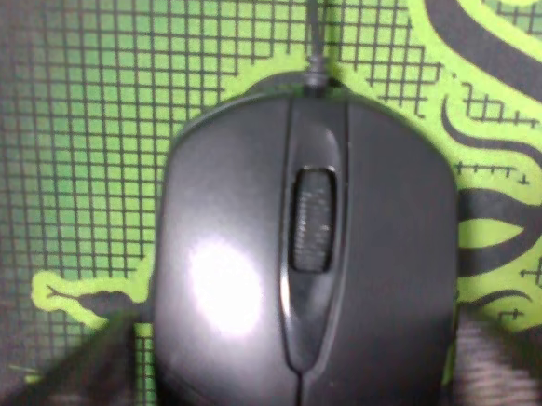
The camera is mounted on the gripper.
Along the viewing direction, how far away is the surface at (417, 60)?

12.4cm

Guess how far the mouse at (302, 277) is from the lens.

10.1cm

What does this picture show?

A black wired computer mouse sits on a green and black patterned mouse pad, seen from above.

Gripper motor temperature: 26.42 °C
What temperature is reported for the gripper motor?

26.42 °C

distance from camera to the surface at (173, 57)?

12.4cm

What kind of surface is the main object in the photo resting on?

A patterned mouse pad

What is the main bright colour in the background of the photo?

Green

